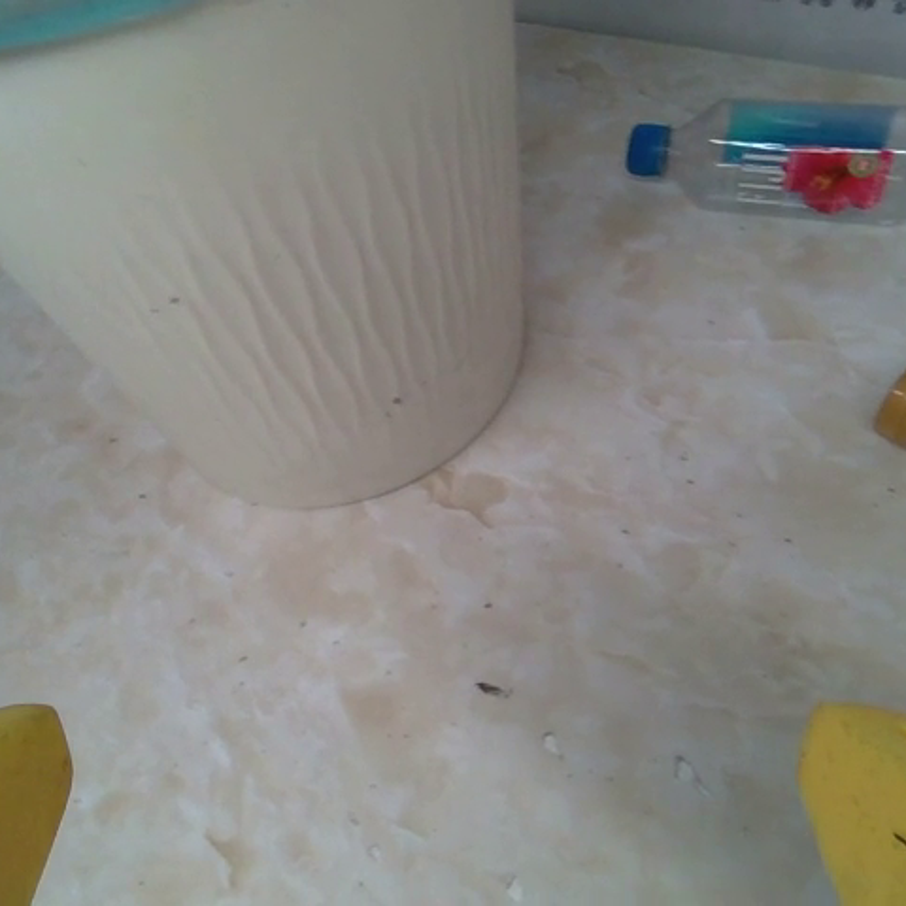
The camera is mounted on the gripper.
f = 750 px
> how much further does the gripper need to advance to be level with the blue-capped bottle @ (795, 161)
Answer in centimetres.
37.4
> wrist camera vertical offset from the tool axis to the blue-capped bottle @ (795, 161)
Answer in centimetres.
4.4 up
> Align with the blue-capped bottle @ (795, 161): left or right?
right
